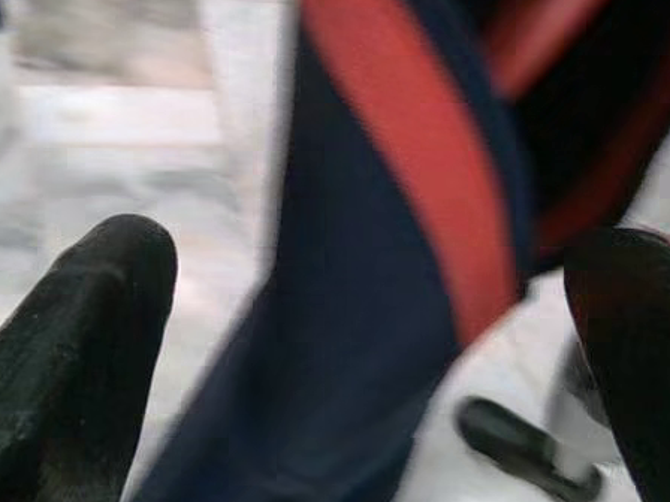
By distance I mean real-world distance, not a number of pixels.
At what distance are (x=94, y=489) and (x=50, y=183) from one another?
34.70 inches

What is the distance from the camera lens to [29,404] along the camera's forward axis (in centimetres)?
5.8

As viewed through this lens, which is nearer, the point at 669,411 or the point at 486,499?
the point at 669,411

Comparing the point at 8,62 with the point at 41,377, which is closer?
the point at 41,377

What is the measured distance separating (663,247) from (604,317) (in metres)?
0.01

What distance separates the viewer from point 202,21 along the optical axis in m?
1.03

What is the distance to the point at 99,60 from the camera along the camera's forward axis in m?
0.96

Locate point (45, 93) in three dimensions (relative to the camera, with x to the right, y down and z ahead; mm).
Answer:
(-447, -244, 918)

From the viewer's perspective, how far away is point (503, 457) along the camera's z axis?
0.72 m

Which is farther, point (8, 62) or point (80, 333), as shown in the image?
point (8, 62)

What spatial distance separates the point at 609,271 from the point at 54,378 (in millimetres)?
72

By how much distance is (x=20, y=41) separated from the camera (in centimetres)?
95.7

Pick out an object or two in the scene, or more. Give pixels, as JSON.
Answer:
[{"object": "garment", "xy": [400, 238]}]

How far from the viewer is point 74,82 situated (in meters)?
0.93

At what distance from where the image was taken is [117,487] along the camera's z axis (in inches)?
3.00

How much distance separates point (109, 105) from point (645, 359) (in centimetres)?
96.0

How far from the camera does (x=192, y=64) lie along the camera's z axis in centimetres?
98.0

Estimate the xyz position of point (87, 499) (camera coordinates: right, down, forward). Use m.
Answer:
(-0.027, 0.027, 0.068)
